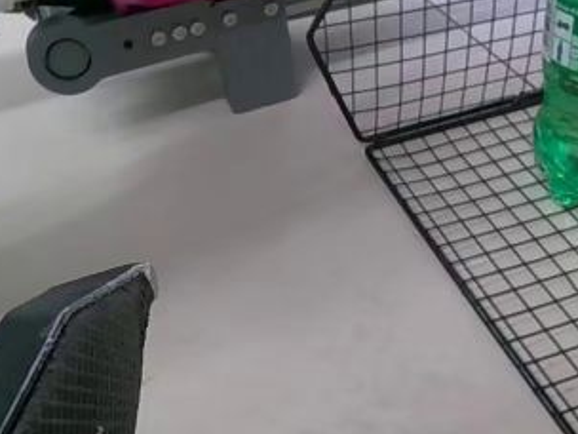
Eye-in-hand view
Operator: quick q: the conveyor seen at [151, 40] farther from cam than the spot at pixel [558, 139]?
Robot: yep
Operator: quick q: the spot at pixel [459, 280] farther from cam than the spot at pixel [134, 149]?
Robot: nope
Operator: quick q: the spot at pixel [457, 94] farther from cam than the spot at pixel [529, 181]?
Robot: yep
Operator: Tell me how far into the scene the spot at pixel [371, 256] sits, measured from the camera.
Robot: 33.2 cm
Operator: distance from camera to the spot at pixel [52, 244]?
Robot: 36.9 cm
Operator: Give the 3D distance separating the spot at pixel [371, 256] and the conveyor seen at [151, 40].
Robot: 17.1 cm
